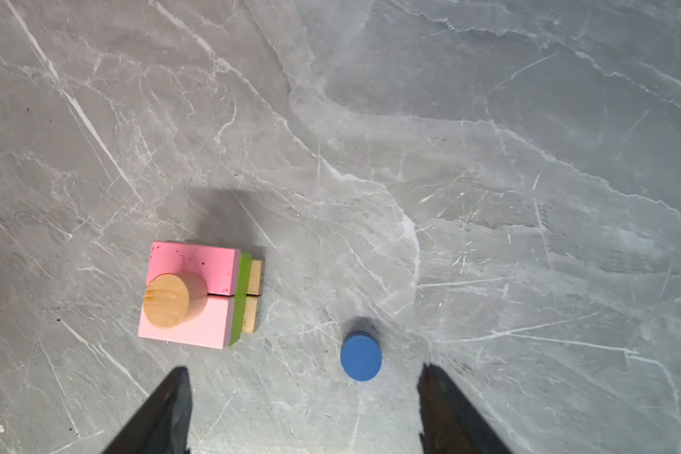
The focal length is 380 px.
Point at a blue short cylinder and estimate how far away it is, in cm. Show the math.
Location: (360, 350)
Opposite edges: (340, 355), (381, 355)
Size in pixels = 381 - 340 = 41 px
Actual size ≈ 3.0 cm
Distance from the camera = focal length · actual size / size in pixels = 380 · 3.0 / 41 = 27.8 cm
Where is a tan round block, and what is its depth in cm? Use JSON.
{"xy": [174, 299], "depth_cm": 22.3}
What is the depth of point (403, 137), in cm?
31.7
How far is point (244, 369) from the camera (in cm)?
29.6
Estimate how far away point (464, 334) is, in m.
0.283
